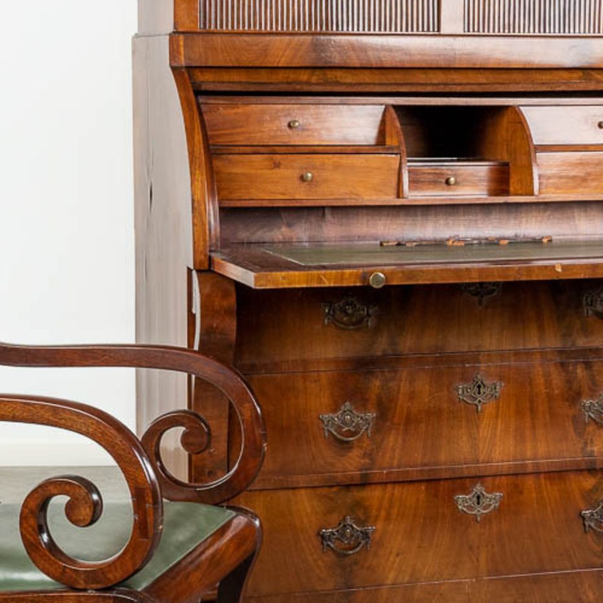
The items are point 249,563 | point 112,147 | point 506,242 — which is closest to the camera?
point 249,563

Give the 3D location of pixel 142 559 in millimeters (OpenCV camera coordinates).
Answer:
(-234, 378, 2275)

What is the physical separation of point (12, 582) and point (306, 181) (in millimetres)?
1096

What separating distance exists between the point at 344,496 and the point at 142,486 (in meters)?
0.94

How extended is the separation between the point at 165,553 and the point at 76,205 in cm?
301

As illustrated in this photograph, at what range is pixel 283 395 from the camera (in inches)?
121

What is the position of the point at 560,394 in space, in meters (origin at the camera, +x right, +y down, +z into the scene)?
(0.54, 0.19, 3.24)

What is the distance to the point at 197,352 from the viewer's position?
9.29 feet

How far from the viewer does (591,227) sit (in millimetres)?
3339

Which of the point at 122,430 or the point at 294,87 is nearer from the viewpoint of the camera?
the point at 122,430

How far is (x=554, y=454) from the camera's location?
325 cm

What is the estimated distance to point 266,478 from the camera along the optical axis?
10.1ft

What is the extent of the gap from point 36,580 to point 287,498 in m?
0.83

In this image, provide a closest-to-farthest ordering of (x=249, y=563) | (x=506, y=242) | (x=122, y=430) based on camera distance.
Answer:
(x=122, y=430), (x=249, y=563), (x=506, y=242)

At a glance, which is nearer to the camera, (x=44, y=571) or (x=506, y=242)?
(x=44, y=571)

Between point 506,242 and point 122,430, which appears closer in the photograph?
point 122,430

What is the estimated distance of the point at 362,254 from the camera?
297 centimetres

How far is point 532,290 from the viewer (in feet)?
10.5

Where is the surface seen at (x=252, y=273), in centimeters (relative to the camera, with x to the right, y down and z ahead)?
(-8, -5, 268)

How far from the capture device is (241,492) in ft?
9.44

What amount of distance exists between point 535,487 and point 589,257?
0.57 meters

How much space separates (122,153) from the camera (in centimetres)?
533

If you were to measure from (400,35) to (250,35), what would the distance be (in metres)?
0.32
